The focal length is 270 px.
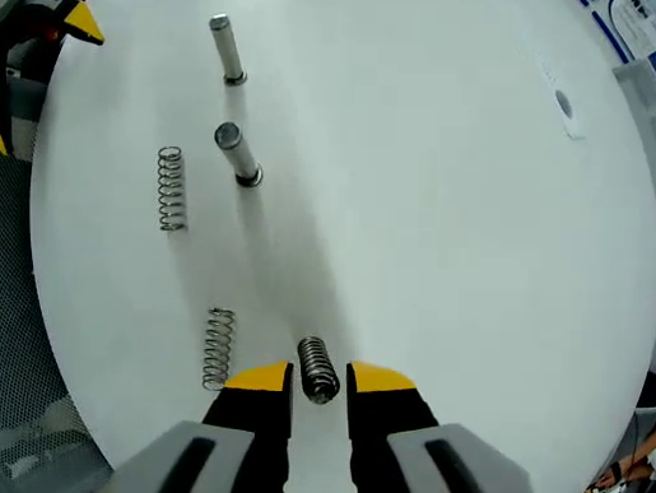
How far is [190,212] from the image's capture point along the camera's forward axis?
0.483 ft

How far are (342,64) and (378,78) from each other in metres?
0.029

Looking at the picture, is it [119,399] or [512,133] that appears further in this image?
[512,133]

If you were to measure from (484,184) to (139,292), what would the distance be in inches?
9.97

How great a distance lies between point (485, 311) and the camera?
0.560 feet

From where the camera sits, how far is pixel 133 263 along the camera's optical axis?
5.54 inches

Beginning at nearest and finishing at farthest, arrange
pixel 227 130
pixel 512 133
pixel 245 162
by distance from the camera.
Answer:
pixel 227 130, pixel 245 162, pixel 512 133

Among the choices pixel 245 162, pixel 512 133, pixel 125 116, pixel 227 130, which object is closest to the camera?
pixel 227 130

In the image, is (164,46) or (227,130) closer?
(227,130)

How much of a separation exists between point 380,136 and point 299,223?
7.8cm

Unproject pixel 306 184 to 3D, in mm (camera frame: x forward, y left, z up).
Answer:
(157, 13, 37)

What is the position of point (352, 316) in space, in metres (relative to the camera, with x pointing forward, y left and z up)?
(0.158, -0.015, -0.042)

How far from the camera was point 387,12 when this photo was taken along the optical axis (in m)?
0.173

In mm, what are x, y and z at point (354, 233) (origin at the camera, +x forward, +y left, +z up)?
(160, -16, 8)

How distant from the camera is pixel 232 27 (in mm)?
154

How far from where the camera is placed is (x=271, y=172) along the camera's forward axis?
6.09 inches

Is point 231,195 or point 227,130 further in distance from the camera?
point 231,195

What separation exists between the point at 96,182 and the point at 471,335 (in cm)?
29.6

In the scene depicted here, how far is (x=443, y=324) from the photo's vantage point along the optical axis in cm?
16.5

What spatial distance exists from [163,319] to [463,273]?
0.655 ft

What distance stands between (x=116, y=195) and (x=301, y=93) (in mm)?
146

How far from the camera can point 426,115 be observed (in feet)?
0.558

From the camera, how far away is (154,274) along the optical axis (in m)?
0.143
